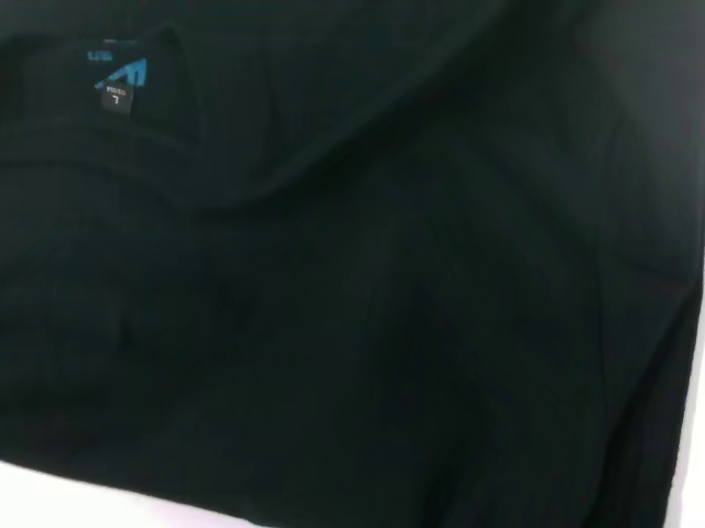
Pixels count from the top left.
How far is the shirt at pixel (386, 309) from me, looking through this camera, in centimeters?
23.9 cm
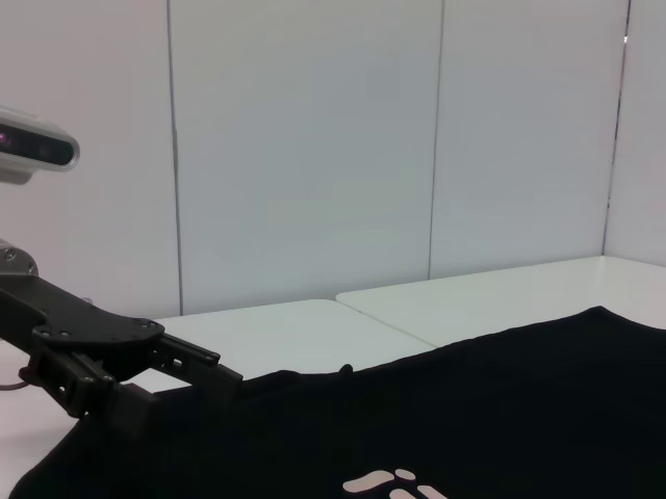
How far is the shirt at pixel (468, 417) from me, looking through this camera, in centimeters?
51.6 cm
